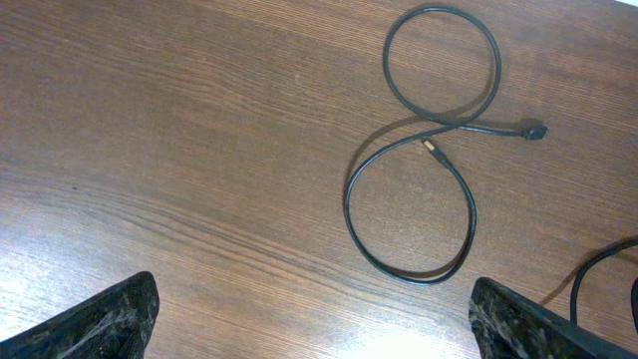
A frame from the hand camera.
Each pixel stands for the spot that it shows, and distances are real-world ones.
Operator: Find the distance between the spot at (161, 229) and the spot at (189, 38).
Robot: 22.6 centimetres
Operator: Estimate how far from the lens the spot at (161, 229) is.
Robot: 37.2 centimetres
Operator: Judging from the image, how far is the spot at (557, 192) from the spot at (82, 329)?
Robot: 45.2 centimetres
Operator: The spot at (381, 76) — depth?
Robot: 37.7 centimetres
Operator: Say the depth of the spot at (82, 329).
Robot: 6.4 centimetres
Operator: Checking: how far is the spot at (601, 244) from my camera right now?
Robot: 37.3 centimetres
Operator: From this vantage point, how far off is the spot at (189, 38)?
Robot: 37.8 centimetres
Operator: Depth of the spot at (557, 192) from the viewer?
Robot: 37.4 centimetres
